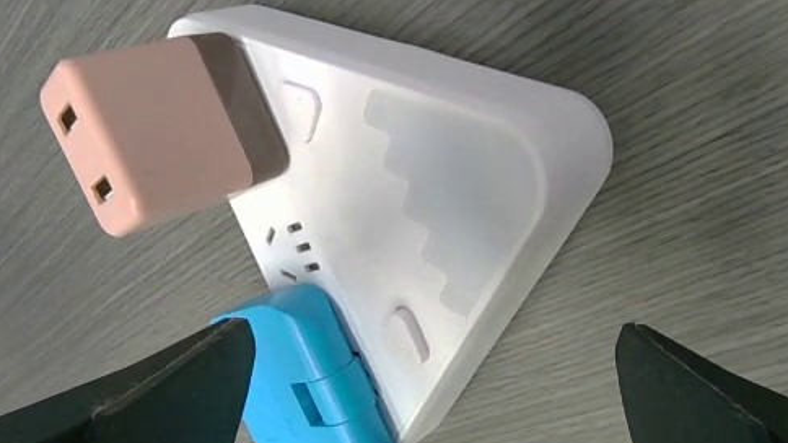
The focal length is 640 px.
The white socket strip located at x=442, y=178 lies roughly 4 centimeters from the fingertips.
